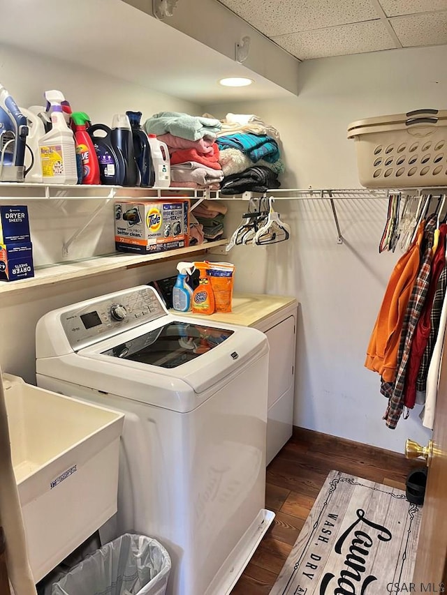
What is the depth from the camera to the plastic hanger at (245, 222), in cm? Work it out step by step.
Edges: (252, 198), (226, 252)
True size across the line of sight ≈ 32.2 cm
Apparent size = √((252 - 226)² + (252 - 198)²) = 60 px
Focal length ≈ 450 px
Distance = focal length × true size / apparent size = 450 × 32.2 / 60 = 241.5 cm
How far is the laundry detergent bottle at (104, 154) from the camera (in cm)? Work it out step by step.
Edges: (100, 123), (115, 185)
True size across the line of sight ≈ 24.7 cm
Apparent size = √((115 - 100)² + (185 - 123)²) = 64 px
Distance = focal length × true size / apparent size = 450 × 24.7 / 64 = 173.7 cm
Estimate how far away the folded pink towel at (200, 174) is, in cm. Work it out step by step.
Edges: (170, 171), (223, 176)
True size across the line of sight ≈ 25.8 cm
Apparent size = √((223 - 170)² + (176 - 171)²) = 53 px
Distance = focal length × true size / apparent size = 450 × 25.8 / 53 = 219.1 cm
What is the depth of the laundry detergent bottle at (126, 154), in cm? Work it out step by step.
Edges: (118, 114), (129, 186)
True size across the line of sight ≈ 28.8 cm
Apparent size = √((129 - 118)² + (186 - 114)²) = 73 px
Distance = focal length × true size / apparent size = 450 × 28.8 / 73 = 177.5 cm
